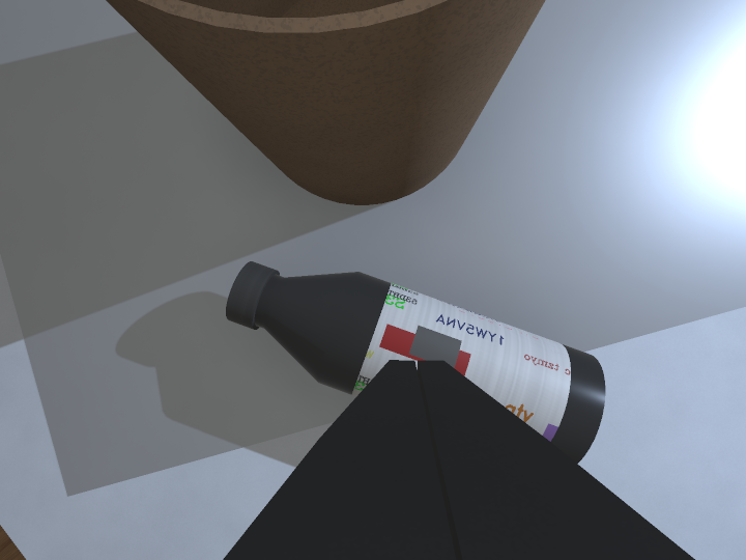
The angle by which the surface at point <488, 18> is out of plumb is 1 degree.
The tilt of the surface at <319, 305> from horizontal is 32 degrees.
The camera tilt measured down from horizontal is 88 degrees.
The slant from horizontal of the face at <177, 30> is 90 degrees.
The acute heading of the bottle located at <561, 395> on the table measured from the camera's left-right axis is 20 degrees.
